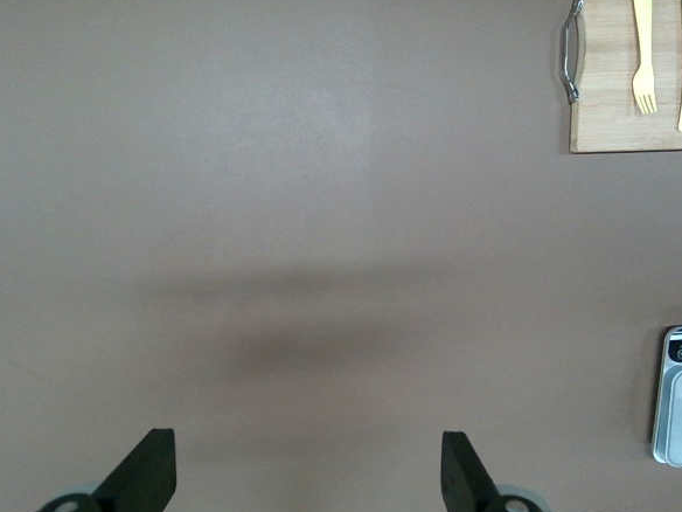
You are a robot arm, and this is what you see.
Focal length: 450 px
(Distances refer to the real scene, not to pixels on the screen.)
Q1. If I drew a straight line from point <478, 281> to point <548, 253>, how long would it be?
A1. Around 99 mm.

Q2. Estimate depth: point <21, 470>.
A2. Around 572 mm.

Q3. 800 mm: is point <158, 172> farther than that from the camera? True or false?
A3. False.

